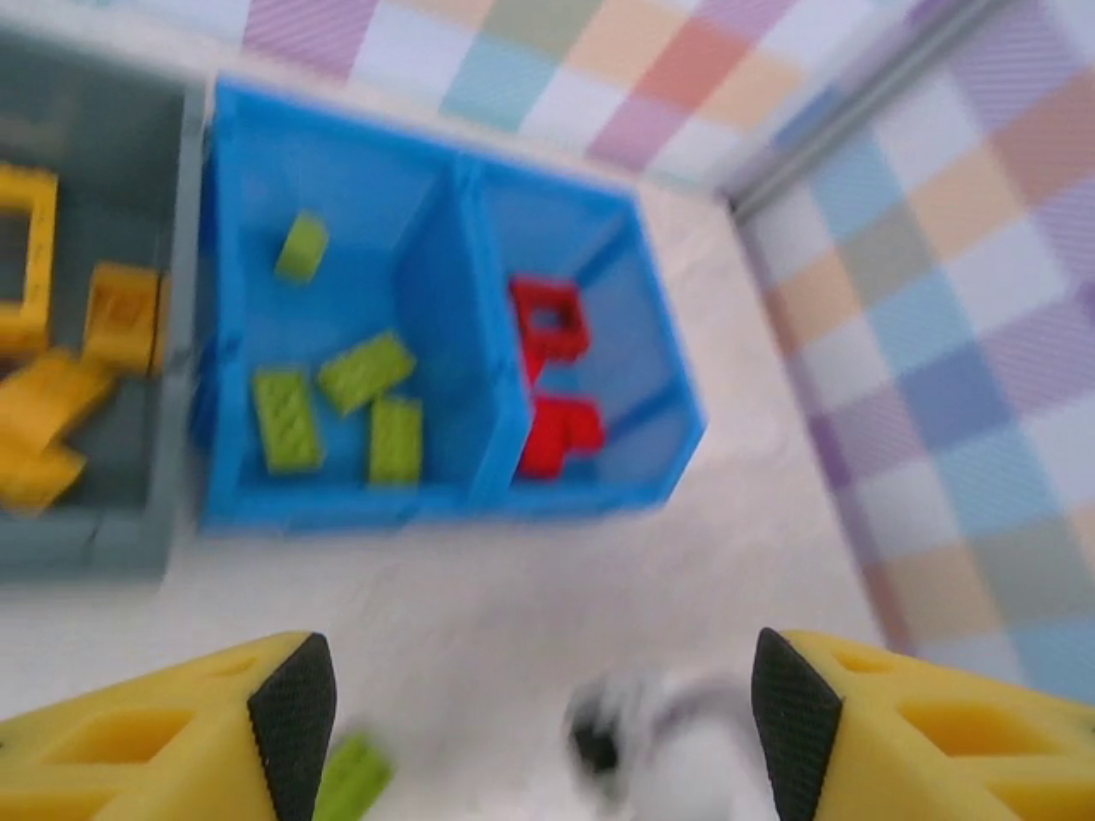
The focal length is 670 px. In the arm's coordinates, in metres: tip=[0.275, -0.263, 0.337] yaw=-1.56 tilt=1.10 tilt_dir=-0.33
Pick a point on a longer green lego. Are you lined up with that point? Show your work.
Longer green lego: pixel (283, 402)
Where the gripper would land if lowered vertically: (186, 773)
Error right in the image ≈ 0.004 m
Error up in the image ≈ 0.200 m
Image right, in the arm's axes = (cos(yaw), sin(yaw)) = (cos(-1.56), sin(-1.56)) = (0.011, -1.000)
Image up, in the arm's axes = (-sin(yaw), cos(yaw)) = (1.000, 0.011)
Move = error right × image right + error up × image up = 0.004 × (0.011, -1.000) + 0.200 × (1.000, 0.011) = (0.200, -0.002) m
Target = tip + move = (0.275, -0.263) + (0.200, -0.002) = (0.475, -0.265) m
Length of the move = √(0.200² + (-0.002)²) = 0.200 m
Lined up (within 0.02 m)? 0.200 ≥ 0.02, so no
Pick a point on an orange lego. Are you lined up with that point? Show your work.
Orange lego: pixel (28, 189)
Where the gripper would land if lowered vertically: (186, 773)
Error right in the image ≈ -0.152 m
Error up in the image ≈ 0.275 m
Image right, in the arm's axes = (cos(yaw), sin(yaw)) = (cos(-1.56), sin(-1.56)) = (0.011, -1.000)
Image up, in the arm's axes = (-sin(yaw), cos(yaw)) = (1.000, 0.011)
Move = error right × image right + error up × image up = -0.152 × (0.011, -1.000) + 0.275 × (1.000, 0.011) = (0.273, 0.155) m
Target = tip + move = (0.275, -0.263) + (0.273, 0.155) = (0.548, -0.108) m
Length of the move = √(0.273² + 0.155²) = 0.314 m
Lined up (within 0.02 m)? 0.314 ≥ 0.02, so no
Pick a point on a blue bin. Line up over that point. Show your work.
Blue bin: pixel (432, 221)
Where the gripper would land if lowered vertically: (186, 773)
Error right in the image ≈ 0.065 m
Error up in the image ≈ 0.336 m
Image right, in the arm's axes = (cos(yaw), sin(yaw)) = (cos(-1.56), sin(-1.56)) = (0.011, -1.000)
Image up, in the arm's axes = (-sin(yaw), cos(yaw)) = (1.000, 0.011)
Move = error right × image right + error up × image up = 0.065 × (0.011, -1.000) + 0.336 × (1.000, 0.011) = (0.337, -0.061) m
Target = tip + move = (0.275, -0.263) + (0.337, -0.061) = (0.612, -0.324) m
Length of the move = √(0.337² + (-0.061)²) = 0.342 m
Already lined up (within 0.02 m)? 0.342 ≥ 0.02, so no
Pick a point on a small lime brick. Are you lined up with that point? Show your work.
Small lime brick: pixel (305, 243)
Where the gripper would land if lowered vertically: (186, 773)
Error right in the image ≈ -0.008 m (measured in the arm's xy plane; from this camera angle, the point appears right of the landing spot)
Error up in the image ≈ 0.308 m
Image right, in the arm's axes = (cos(yaw), sin(yaw)) = (cos(-1.56), sin(-1.56)) = (0.011, -1.000)
Image up, in the arm's axes = (-sin(yaw), cos(yaw)) = (1.000, 0.011)
Move = error right × image right + error up × image up = -0.008 × (0.011, -1.000) + 0.308 × (1.000, 0.011) = (0.308, 0.011) m
Target = tip + move = (0.275, -0.263) + (0.308, 0.011) = (0.583, -0.252) m
Length of the move = √(0.308² + 0.011²) = 0.308 m
Lined up (within 0.02 m)? 0.308 ≥ 0.02, so no
